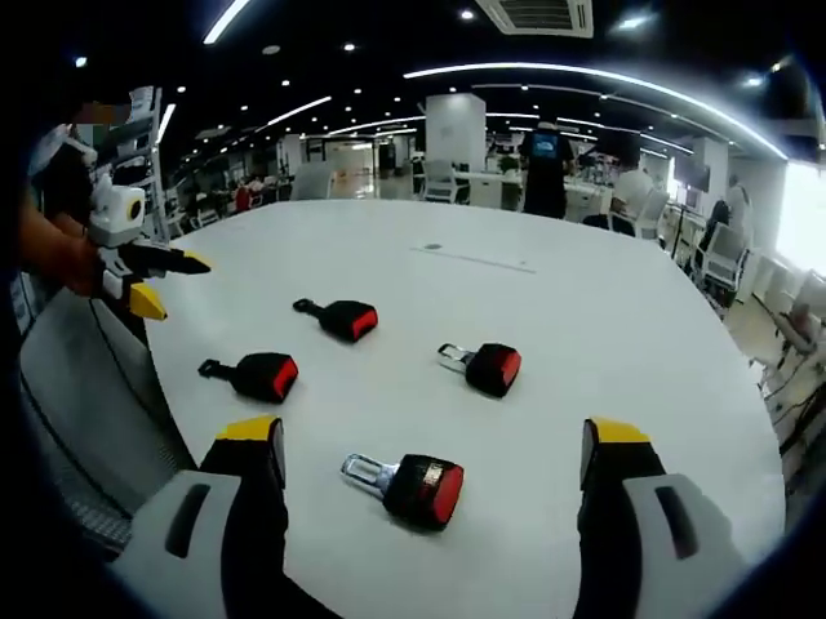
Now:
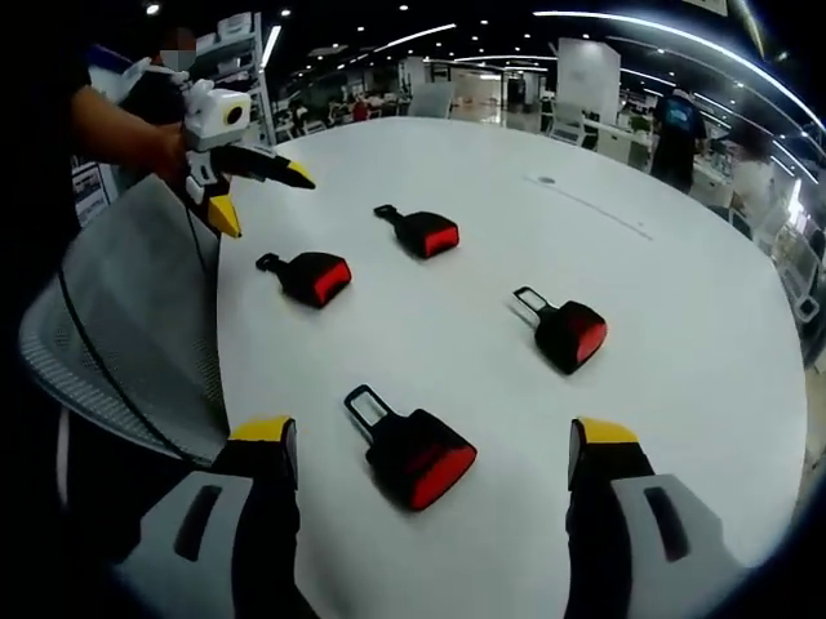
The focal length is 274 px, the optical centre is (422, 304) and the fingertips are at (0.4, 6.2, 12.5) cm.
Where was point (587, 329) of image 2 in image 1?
[505, 360]
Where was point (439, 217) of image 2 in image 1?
[355, 303]
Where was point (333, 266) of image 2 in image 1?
[282, 363]
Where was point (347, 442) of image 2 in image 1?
[360, 503]
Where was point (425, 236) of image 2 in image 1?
[351, 322]
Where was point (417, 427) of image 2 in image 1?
[414, 468]
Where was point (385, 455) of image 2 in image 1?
[396, 497]
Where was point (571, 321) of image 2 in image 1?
[490, 358]
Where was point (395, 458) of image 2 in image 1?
[407, 495]
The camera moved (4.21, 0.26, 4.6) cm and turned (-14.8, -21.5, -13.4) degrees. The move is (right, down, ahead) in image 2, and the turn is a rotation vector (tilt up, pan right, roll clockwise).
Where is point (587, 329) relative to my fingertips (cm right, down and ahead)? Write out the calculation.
Match in image 1: (505, 360)
Lens distortion: too large to triangulate
Estimated depth ≈ 18.3 cm
Right of the camera ≈ 12.7 cm
Down from the camera ≈ 1.9 cm
From the fingertips = (right, down, depth) − fingertips = (12.7, 1.9, 18.3) − (0.4, 6.2, 12.5) = (12.3, -4.3, 5.8) cm
If I closed now, would that point be between the fingertips? no
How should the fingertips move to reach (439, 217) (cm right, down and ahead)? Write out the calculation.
Match in image 1: (355, 303)
Lens distortion: small
Corrected for the turn = (355, 303) rotated by (14.8, 21.5, 13.4) degrees = (469, 227)
Shift in x = 469 − 439 = 30 px
Pixels from centre = 469 − 422 = 47 px
Depth = (focal length × move right − pixels from centre × move ahead) / shift = (274 × 4.21 − 47 × 4.6) / 30 = (1153.54 − 216.2) / 30 = 937.34 / 30 = 31.2 cm
Right of the camera ≈ 2.0 cm
Down from the camera ≈ -10.3 cm
From the fingertips = (right, down, depth) − fingertips = (2.0, -10.3, 31.2) − (0.4, 6.2, 12.5) = (1.6, -16.5, 18.7) cm
If I closed now, would that point be between the fingertips? no
